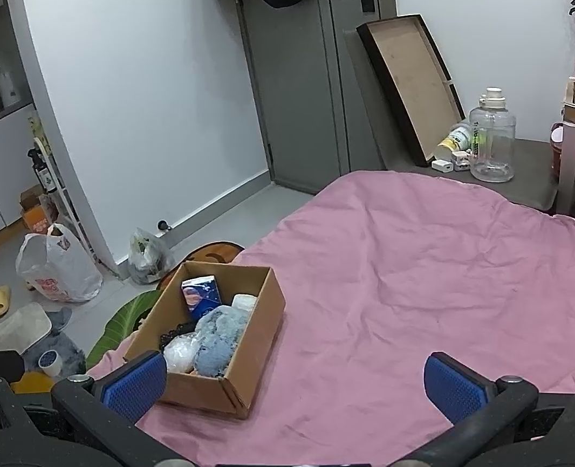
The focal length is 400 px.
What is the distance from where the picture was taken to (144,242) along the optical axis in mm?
1466

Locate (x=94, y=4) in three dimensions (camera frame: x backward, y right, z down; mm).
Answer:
(-1148, -685, -828)

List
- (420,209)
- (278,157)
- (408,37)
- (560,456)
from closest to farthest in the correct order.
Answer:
(560,456)
(420,209)
(408,37)
(278,157)

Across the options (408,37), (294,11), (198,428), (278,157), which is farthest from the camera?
(278,157)

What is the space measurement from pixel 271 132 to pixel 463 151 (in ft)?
3.630

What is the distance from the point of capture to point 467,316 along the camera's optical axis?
0.524 meters

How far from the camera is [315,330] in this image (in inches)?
22.60

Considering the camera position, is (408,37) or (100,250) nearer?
(408,37)

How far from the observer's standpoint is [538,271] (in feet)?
1.831

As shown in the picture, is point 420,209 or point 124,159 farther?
point 124,159

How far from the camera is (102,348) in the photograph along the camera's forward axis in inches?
48.55

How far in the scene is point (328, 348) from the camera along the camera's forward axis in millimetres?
539

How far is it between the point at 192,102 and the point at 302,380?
1393 mm

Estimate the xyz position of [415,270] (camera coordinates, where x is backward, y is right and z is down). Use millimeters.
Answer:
(-633, 209, 59)

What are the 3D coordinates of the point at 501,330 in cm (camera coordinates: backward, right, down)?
(-48.5, 29.3, 13.0)

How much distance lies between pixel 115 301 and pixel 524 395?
5.138 feet

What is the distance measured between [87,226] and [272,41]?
3.612 ft

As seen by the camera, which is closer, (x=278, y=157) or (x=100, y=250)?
(x=100, y=250)

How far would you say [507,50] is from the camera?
3.238ft

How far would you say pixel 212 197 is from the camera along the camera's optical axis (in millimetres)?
1827

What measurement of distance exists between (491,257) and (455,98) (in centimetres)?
76.3

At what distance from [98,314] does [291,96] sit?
1.199 metres

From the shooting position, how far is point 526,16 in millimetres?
884
